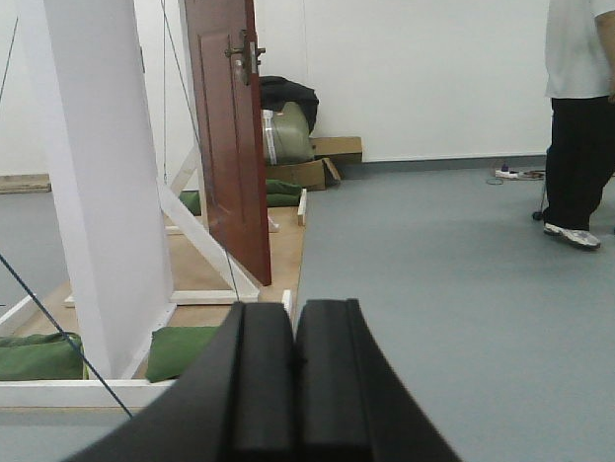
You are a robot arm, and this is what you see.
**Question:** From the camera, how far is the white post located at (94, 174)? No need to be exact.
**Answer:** The depth is 145 cm.

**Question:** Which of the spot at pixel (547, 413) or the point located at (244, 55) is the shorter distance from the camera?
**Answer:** The spot at pixel (547, 413), by the look of it.

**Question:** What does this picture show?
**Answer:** It shows a room with a gray floor, where a reddish-brown door stands open in a white frame held up by braces, and a person stands off to the right.

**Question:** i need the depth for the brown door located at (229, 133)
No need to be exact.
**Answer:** Close to 231 cm.

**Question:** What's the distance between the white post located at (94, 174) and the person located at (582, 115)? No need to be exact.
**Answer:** They're about 219 cm apart.

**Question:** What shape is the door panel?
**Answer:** A tall rectangle

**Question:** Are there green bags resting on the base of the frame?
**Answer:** Yes, green bags are lying on the base.

